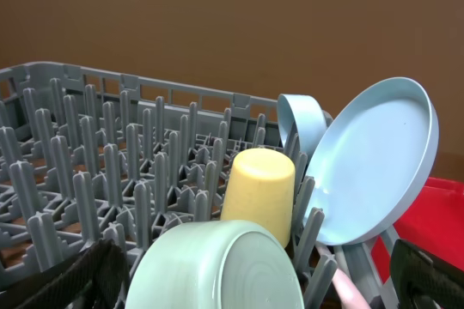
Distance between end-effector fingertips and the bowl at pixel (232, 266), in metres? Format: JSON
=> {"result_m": 0.062}
